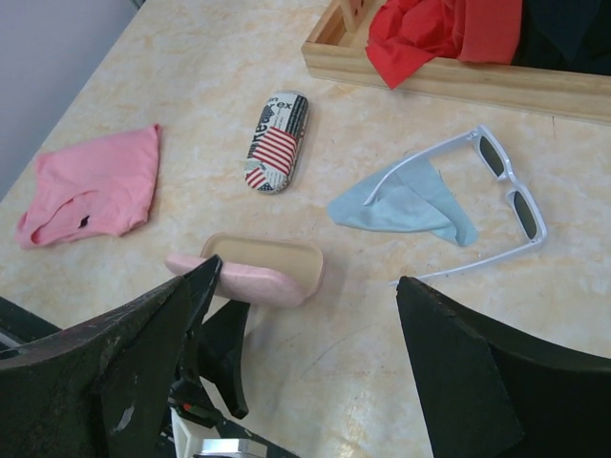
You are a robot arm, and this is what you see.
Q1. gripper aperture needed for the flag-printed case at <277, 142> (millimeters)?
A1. 64 mm.

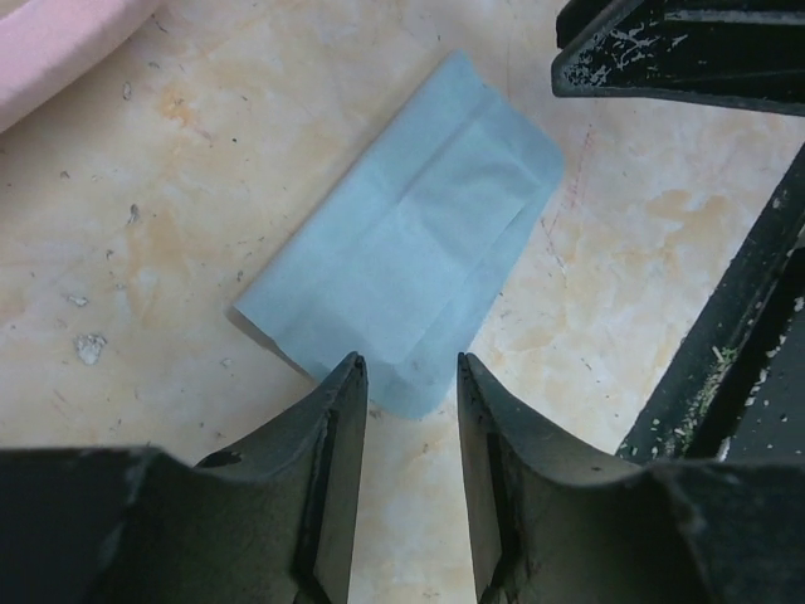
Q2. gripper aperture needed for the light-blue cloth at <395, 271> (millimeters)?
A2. 72 mm.

